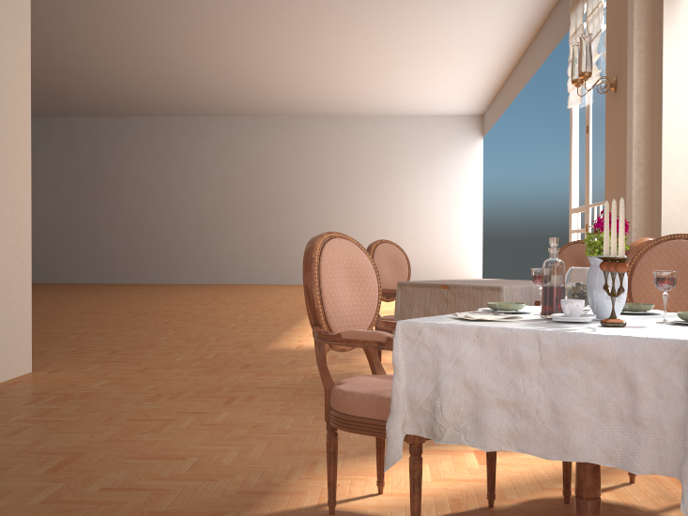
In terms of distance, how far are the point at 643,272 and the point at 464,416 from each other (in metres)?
1.31

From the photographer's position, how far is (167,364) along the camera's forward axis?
6.22 meters

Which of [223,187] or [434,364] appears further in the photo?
[223,187]

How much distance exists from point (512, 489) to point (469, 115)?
1715cm

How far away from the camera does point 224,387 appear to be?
5186mm

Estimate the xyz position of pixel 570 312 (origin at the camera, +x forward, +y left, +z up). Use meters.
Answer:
(2.19, -0.60, -0.14)

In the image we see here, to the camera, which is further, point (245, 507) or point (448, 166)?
point (448, 166)

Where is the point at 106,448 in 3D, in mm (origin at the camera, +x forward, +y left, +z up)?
(3612, 1028, -827)

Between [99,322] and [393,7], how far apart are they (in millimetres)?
5427

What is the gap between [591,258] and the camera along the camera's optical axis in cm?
226

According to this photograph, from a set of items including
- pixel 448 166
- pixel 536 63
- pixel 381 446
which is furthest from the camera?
pixel 448 166

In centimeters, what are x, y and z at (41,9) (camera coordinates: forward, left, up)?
(1102, 398, 327)

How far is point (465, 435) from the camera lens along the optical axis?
211cm

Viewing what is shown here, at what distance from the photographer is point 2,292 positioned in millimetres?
5398

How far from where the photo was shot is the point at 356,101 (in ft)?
58.4

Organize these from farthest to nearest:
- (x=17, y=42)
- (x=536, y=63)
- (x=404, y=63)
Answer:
(x=404, y=63) > (x=536, y=63) > (x=17, y=42)

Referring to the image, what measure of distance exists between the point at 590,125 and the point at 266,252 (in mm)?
12352

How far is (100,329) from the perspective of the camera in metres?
8.84

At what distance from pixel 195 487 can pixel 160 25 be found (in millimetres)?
9883

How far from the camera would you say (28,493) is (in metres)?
2.96

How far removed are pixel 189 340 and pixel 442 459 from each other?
4.81 meters

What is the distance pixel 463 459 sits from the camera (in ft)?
11.3

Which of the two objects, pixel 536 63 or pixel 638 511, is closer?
pixel 638 511
